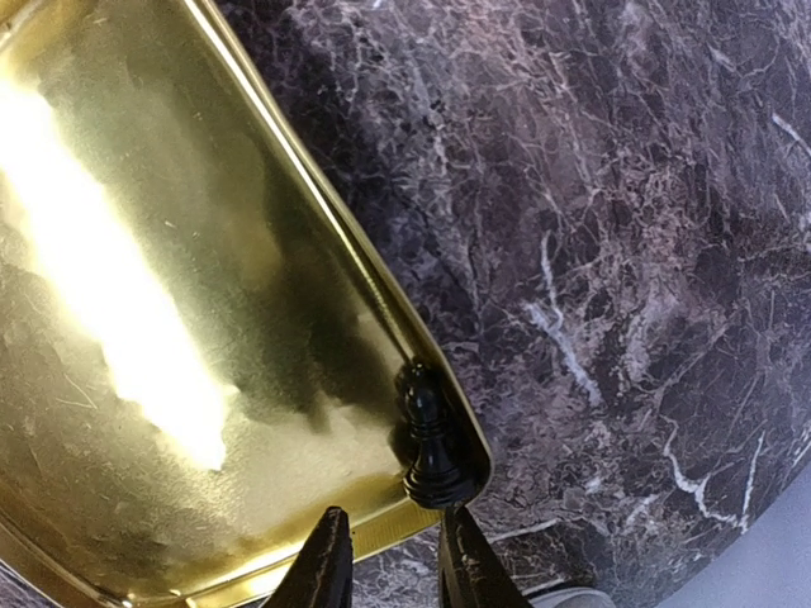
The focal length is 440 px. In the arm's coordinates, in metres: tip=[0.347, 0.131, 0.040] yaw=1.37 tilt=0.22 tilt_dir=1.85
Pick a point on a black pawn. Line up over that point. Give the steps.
Black pawn: at (437, 481)
Spot straight below the gripper: (378, 461)
Error right in the image ~ 0.013 m
Error up in the image ~ 0.002 m
Image right, in the arm's axes = (cos(yaw), sin(yaw)) = (cos(1.37), sin(1.37)) = (0.199, 0.980)
Image up, in the arm's axes = (-sin(yaw), cos(yaw)) = (-0.980, 0.199)
Move = error right * image right + error up * image up = 0.013 * (0.199, 0.980) + 0.002 * (-0.980, 0.199) = (0.001, 0.013) m
Target = tip + move = (0.347, 0.131) + (0.001, 0.013) = (0.348, 0.144) m
Length of the move = sqrt(0.001**2 + 0.013**2) = 0.013 m
Lined up before moving (within 0.02 m)? 0.013 < 0.02, so yes
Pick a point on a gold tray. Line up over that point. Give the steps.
Gold tray: at (209, 335)
Spot straight below the gripper: (378, 461)
Error right in the image ~ -0.039 m
Error up in the image ~ 0.042 m
Image right, in the arm's axes = (cos(yaw), sin(yaw)) = (cos(1.37), sin(1.37)) = (0.199, 0.980)
Image up, in the arm's axes = (-sin(yaw), cos(yaw)) = (-0.980, 0.199)
Move = error right * image right + error up * image up = -0.039 * (0.199, 0.980) + 0.042 * (-0.980, 0.199) = (-0.049, -0.030) m
Target = tip + move = (0.347, 0.131) + (-0.049, -0.030) = (0.298, 0.101) m
Length of the move = sqrt((-0.049)**2 + (-0.030)**2) = 0.057 m
Lined up before moving (within 0.02 m)? 0.057 >= 0.02, so no
